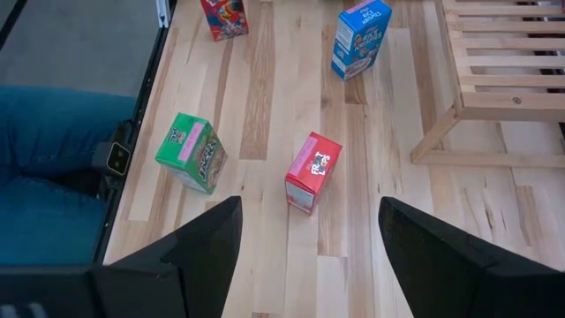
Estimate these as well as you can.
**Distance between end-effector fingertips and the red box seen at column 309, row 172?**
~22.9 cm

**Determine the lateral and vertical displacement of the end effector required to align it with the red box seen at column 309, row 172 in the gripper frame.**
1.7 cm right, 7.6 cm down

